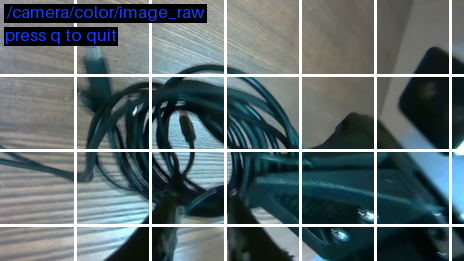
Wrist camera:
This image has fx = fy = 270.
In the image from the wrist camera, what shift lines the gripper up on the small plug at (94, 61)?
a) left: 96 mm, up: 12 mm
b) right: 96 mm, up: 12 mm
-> a
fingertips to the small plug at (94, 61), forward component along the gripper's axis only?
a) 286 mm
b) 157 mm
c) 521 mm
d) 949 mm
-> b
